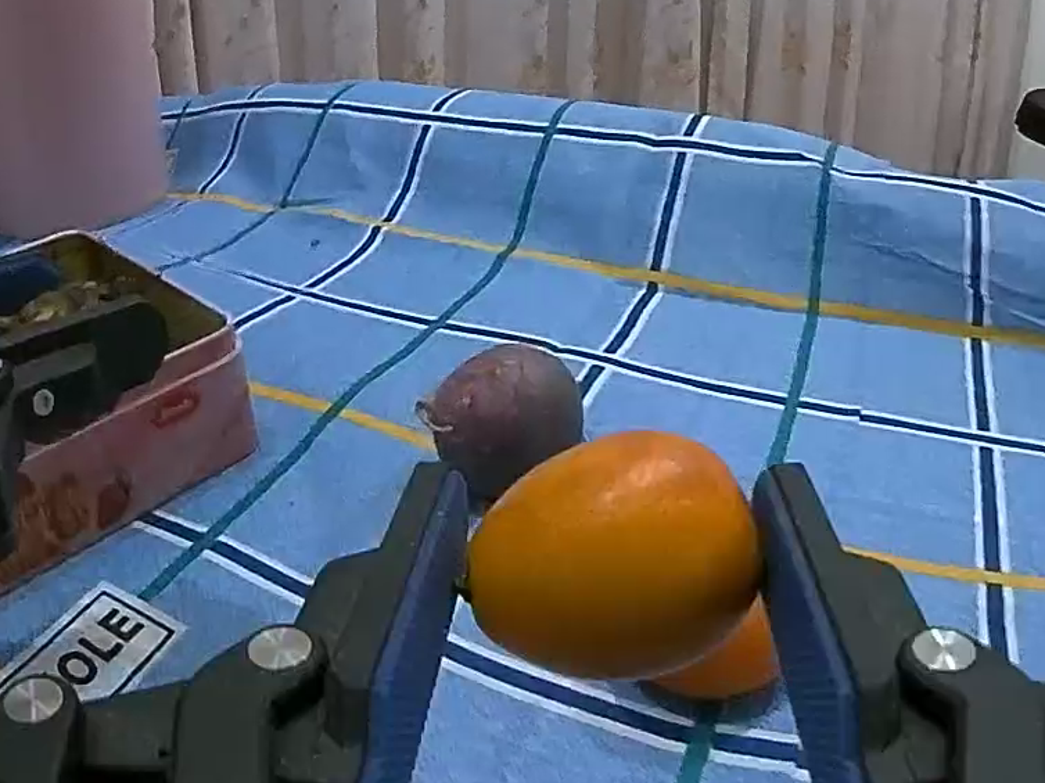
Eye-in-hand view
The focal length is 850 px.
Ranking the objects by how close they appear to the image's bottom edge, closest first, does the purple fruit located at (512, 409) rank above the small orange located at (743, 665)?
[1] no [2] yes
Answer:
[1] no
Is this statement true or false: the small orange located at (743, 665) is not to the left of the purple fruit located at (512, 409)?
[1] true [2] false
Answer:
[1] true
To pass between the purple fruit located at (512, 409) and the small orange located at (743, 665) without going around either, which side of the purple fruit located at (512, 409) should the fingers skim past, right or left?
[1] left [2] right
Answer:
[2] right
Towing the large orange located at (620, 559) and the purple fruit located at (512, 409) away from the lens together, is the purple fruit located at (512, 409) the trailing one?
[1] no [2] yes
Answer:
[1] no
